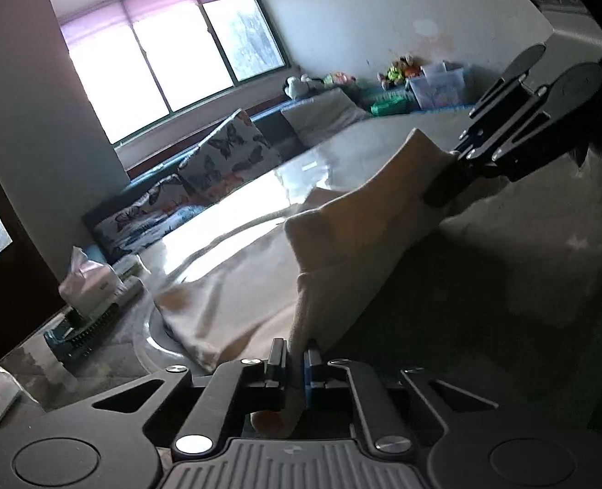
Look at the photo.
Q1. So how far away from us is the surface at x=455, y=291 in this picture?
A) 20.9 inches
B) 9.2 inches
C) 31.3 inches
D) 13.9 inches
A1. B)

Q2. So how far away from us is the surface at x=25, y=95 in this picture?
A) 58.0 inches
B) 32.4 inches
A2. A)

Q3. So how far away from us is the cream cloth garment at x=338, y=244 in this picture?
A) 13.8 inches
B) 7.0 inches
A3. B)

